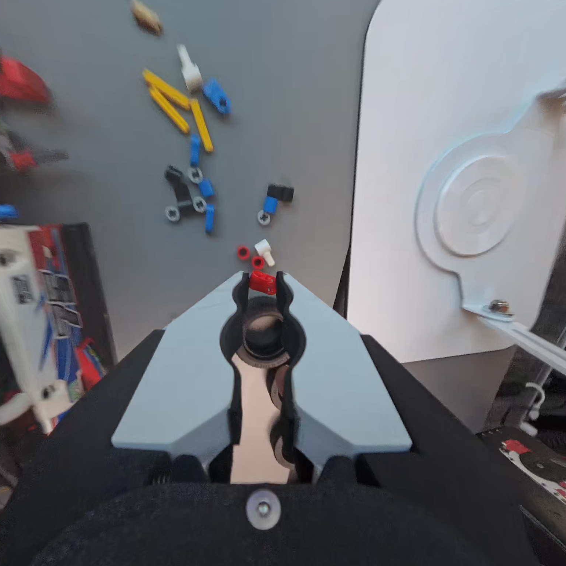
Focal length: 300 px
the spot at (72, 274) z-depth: 15.4 cm.
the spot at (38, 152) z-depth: 13.3 cm.
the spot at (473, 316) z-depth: 23.7 cm.
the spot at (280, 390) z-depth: 19.9 cm.
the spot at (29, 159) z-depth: 13.2 cm.
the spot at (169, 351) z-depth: 8.4 cm.
